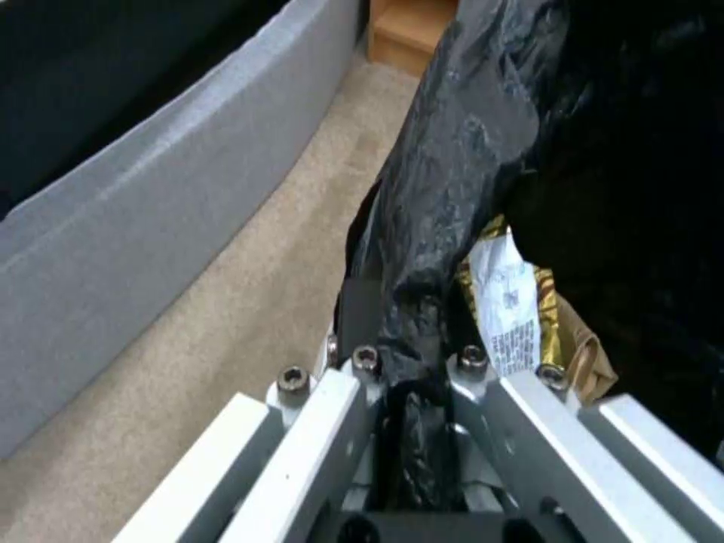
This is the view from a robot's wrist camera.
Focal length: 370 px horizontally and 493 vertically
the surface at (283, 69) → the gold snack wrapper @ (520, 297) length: 20 in
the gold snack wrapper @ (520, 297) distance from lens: 6 in
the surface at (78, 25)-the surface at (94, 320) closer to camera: the surface at (78, 25)
